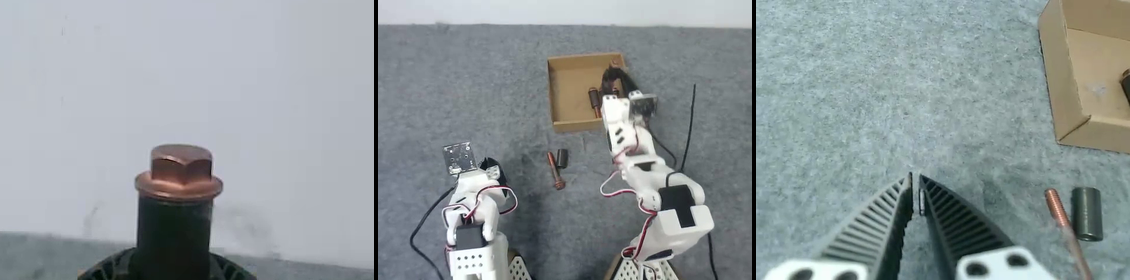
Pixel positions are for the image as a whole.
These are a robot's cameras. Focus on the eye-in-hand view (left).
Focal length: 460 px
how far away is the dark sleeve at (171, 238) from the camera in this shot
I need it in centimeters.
10.8 cm

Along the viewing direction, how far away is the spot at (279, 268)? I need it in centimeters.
37.7 cm

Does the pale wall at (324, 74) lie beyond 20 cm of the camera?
yes

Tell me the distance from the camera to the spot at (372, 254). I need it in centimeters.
37.7 cm

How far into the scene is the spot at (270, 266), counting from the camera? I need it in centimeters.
37.9 cm

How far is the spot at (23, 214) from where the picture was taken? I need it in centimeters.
41.1 cm

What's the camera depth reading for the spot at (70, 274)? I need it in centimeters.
35.8 cm

